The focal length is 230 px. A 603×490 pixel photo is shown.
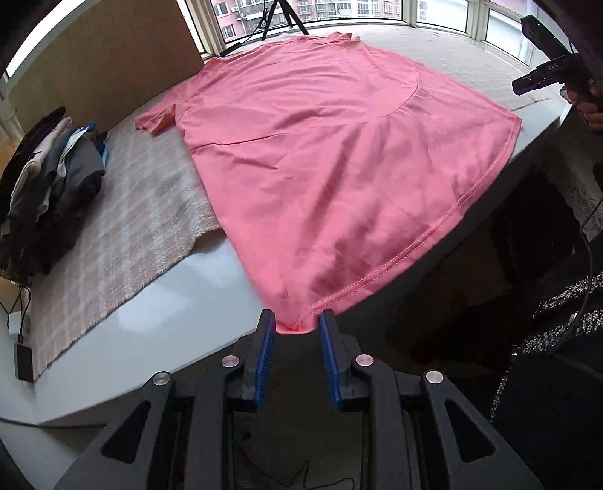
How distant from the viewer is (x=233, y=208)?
6.53 inches

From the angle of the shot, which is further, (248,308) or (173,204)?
(173,204)

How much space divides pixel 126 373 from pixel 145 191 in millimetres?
190

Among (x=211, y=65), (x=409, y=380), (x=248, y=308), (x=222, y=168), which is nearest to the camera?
(x=409, y=380)

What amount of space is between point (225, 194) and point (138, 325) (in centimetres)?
12.7

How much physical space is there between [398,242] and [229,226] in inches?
4.52

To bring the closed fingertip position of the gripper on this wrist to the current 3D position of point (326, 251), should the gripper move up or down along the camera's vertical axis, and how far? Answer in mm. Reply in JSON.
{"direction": "up", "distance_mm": 37}

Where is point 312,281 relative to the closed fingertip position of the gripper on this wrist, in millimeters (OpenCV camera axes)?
(8, -20, 2)

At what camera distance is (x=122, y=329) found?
14.4cm

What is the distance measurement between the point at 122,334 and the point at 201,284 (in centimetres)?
9.0

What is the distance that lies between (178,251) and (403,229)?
0.165 m

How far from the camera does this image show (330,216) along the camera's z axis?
0.151 meters

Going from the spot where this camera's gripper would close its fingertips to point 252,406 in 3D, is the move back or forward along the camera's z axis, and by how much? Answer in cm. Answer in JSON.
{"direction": "back", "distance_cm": 7.0}

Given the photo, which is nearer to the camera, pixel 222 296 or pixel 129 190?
pixel 222 296

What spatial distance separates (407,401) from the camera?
59 millimetres

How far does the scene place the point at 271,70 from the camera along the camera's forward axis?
303mm

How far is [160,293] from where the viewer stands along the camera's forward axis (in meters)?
0.153

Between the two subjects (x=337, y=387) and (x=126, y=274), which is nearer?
(x=337, y=387)

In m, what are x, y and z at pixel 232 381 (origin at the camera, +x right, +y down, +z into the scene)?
(-0.022, 0.043, 0.068)

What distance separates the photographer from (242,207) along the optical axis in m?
0.166

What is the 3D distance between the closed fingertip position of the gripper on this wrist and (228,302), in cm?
4.6

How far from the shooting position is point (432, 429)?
1.64 inches

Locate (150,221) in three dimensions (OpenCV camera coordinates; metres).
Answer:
(-0.142, -0.033, 0.189)

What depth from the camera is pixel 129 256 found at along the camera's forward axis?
0.577 ft

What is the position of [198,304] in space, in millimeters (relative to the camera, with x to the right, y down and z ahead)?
(-67, 33, 144)

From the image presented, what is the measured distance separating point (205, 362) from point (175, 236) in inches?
4.12

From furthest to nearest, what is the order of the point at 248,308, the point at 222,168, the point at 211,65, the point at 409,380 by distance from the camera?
the point at 211,65, the point at 222,168, the point at 248,308, the point at 409,380
